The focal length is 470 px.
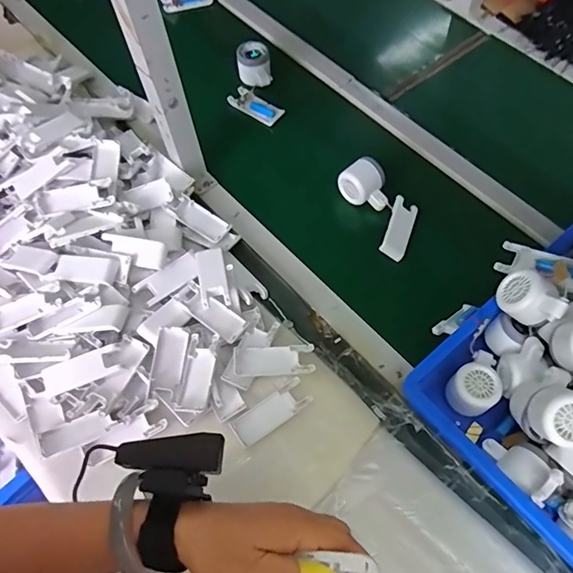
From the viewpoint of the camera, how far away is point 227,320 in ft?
2.069

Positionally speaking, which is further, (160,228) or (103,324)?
(160,228)

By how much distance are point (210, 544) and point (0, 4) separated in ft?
3.717

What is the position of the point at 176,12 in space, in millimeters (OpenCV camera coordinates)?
(-227, -567, 1052)

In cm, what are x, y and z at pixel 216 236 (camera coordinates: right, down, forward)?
(-10.2, -7.0, 70.3)

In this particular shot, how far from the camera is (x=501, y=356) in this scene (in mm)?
585

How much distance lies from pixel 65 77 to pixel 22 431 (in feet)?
1.977

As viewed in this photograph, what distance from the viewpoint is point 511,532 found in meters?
0.498

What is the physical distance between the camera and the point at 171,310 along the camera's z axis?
2.081ft

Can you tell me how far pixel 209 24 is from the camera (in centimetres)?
106.6

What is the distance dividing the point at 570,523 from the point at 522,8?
0.995 m

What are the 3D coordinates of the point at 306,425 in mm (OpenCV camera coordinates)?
(26, 175, 566)

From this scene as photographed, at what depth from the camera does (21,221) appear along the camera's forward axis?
70.3 centimetres

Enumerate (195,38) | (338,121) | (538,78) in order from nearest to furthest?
(338,121), (538,78), (195,38)

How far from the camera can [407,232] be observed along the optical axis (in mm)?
711

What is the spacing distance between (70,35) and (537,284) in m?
1.142

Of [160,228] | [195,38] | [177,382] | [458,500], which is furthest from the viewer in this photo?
[195,38]

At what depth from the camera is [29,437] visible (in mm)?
582

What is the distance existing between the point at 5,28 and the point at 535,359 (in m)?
1.147

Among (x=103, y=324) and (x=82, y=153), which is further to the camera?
(x=82, y=153)

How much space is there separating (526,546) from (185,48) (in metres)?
1.109

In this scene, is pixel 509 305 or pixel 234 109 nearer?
pixel 509 305

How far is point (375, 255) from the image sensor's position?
0.805m
